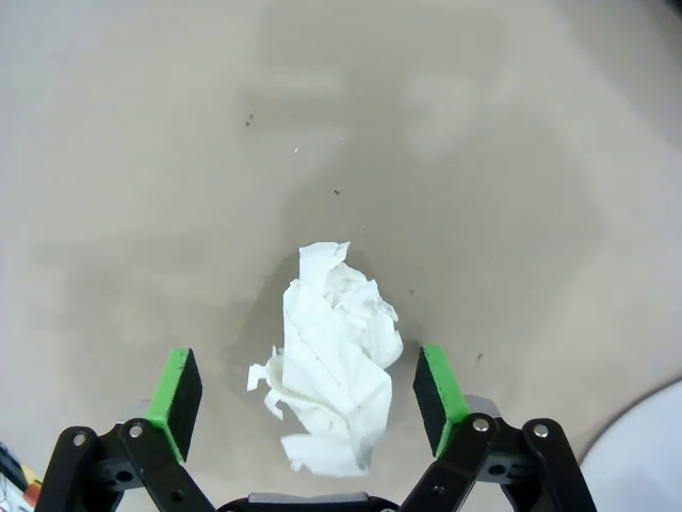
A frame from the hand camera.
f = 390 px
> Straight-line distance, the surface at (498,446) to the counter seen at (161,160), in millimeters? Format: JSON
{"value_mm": 136}
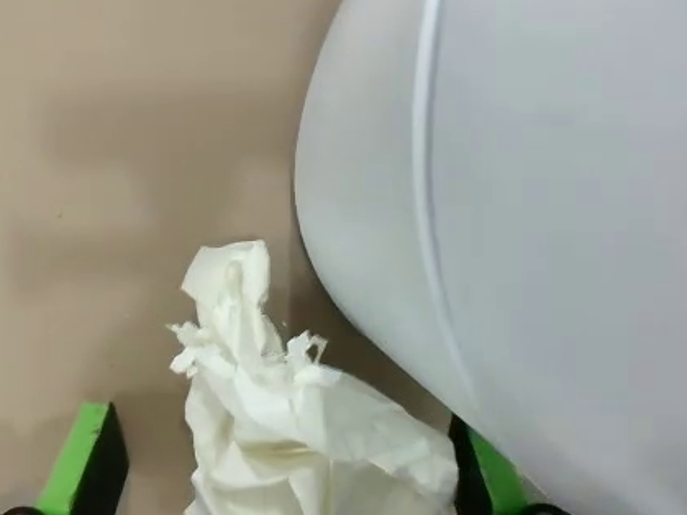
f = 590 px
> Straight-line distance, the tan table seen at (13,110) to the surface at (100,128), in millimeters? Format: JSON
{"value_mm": 23}
